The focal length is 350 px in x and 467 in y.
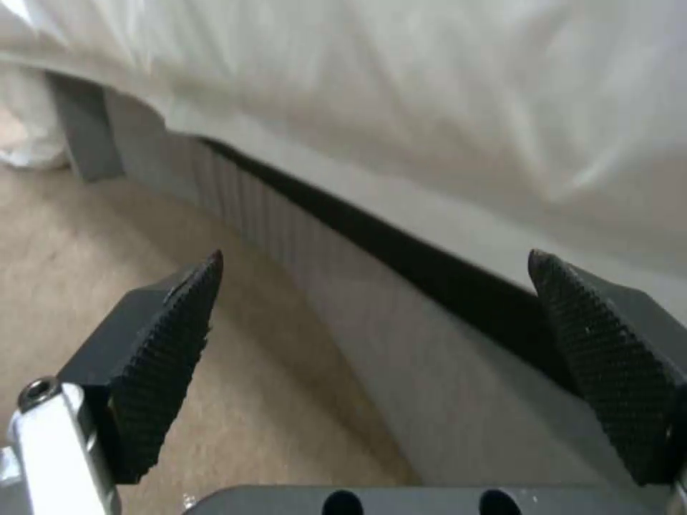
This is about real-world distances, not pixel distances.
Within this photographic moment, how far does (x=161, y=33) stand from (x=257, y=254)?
349mm

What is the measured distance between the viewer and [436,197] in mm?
256

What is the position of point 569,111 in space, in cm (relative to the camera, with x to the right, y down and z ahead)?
(11.6, -5.4, 17.9)

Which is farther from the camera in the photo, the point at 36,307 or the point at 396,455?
the point at 36,307

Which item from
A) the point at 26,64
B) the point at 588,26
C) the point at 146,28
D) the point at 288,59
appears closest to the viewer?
the point at 588,26

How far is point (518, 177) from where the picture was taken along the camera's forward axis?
207 millimetres

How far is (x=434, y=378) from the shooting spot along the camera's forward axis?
380 mm

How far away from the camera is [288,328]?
0.527 m

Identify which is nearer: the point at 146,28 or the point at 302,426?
the point at 146,28

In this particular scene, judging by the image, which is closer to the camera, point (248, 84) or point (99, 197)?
point (248, 84)

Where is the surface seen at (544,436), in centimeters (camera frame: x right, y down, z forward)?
(17.9, 12.3, 30.9)

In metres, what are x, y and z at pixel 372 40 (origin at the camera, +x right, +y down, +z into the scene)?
(0.018, -0.100, 0.221)

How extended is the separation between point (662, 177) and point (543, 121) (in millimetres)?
56

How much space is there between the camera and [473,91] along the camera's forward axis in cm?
20.2

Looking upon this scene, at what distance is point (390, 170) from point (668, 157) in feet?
0.506

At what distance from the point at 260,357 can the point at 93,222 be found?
44.5cm

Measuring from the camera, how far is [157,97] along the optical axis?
389 mm

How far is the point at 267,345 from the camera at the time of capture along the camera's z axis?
50.3 centimetres

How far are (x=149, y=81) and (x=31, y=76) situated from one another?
20.31 inches

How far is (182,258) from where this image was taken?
629mm

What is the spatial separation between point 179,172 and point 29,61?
27.2cm

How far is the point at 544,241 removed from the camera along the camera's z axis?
222 millimetres

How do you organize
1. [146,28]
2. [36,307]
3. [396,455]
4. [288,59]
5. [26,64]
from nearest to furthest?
[288,59] → [146,28] → [396,455] → [36,307] → [26,64]
